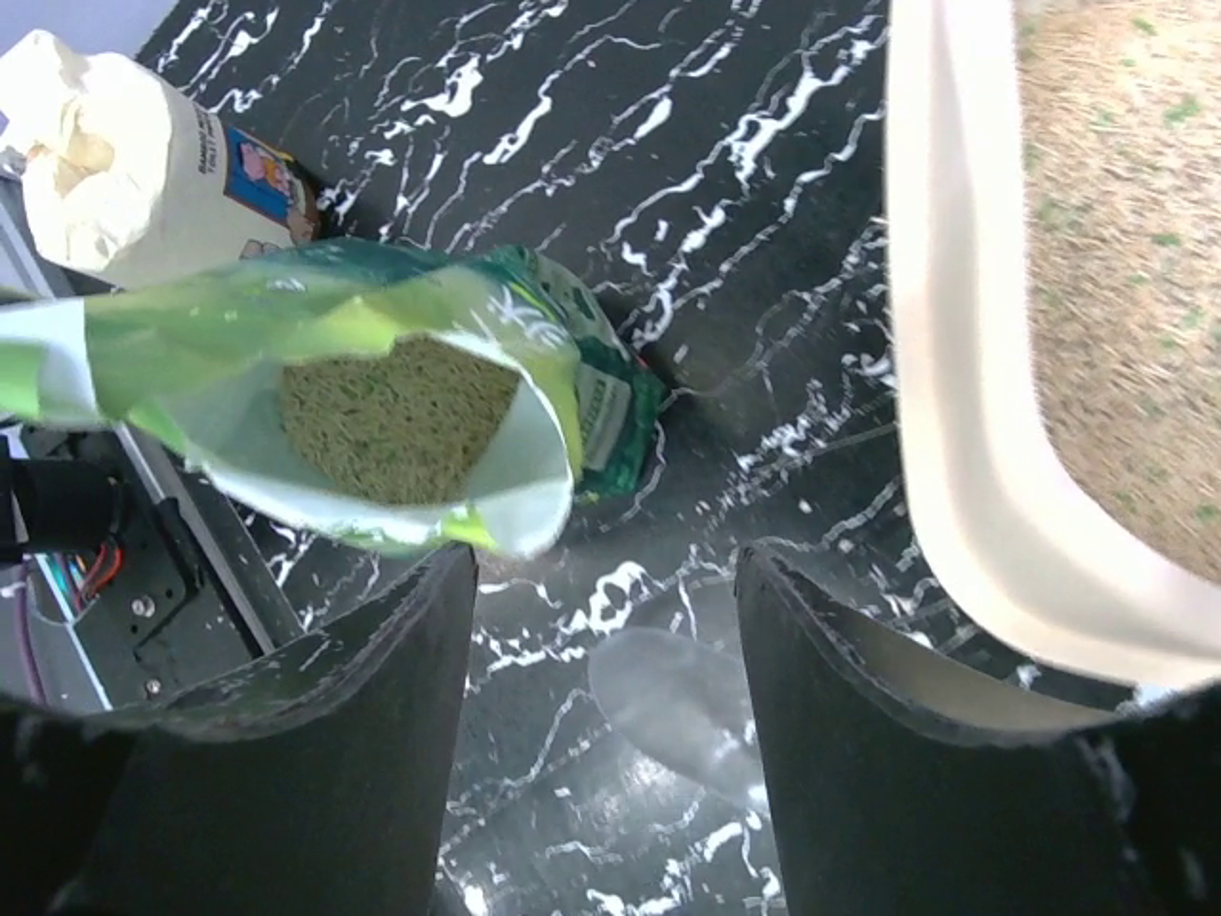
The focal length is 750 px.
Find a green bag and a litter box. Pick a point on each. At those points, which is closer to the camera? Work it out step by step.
Green bag: pixel (180, 361), depth ≈ 18.8 cm
Litter box: pixel (1040, 567), depth ≈ 22.0 cm
Compare the depths: 18.8 < 22.0
Answer: green bag
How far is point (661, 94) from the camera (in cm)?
40.9
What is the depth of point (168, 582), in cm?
49.6
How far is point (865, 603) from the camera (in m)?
0.360
